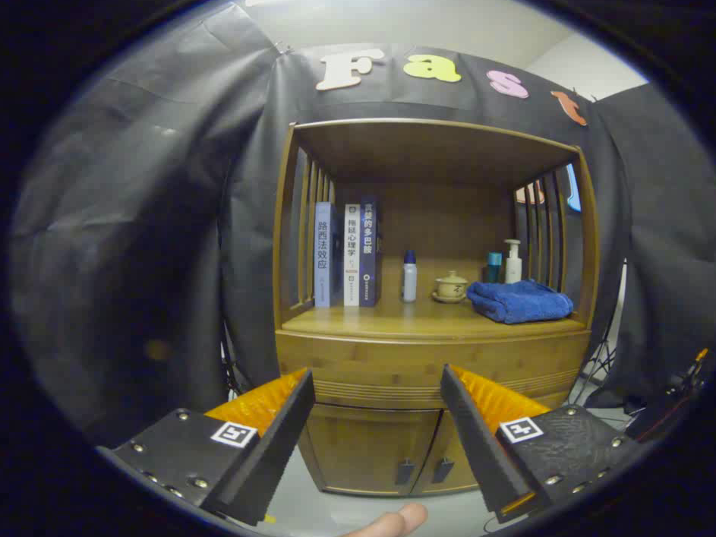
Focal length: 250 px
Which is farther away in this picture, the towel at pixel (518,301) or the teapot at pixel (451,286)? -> teapot
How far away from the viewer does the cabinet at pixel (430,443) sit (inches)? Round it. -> 13
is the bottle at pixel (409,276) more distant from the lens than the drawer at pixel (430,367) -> Yes.
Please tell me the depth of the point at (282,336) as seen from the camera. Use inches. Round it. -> 14
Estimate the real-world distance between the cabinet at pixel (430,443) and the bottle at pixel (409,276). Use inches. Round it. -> 17
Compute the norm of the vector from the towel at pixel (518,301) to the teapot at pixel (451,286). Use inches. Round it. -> 8
